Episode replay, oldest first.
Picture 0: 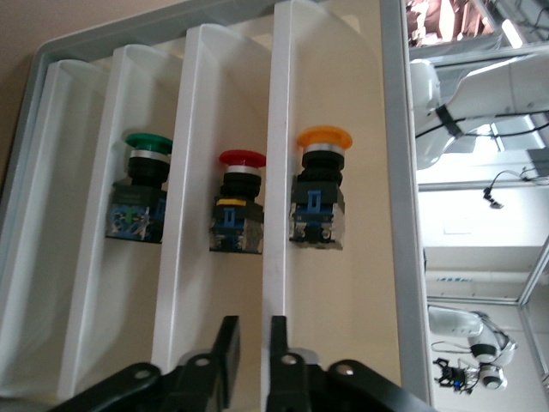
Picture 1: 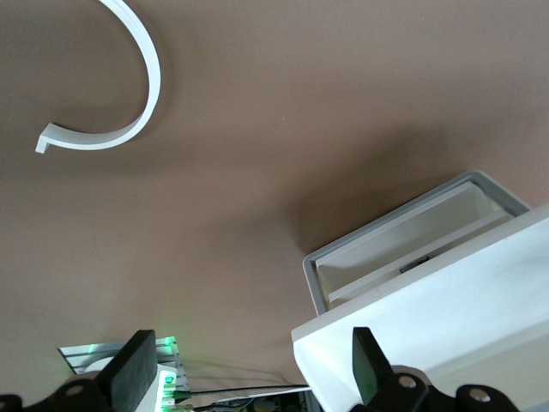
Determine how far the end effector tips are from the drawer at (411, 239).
38.3 cm
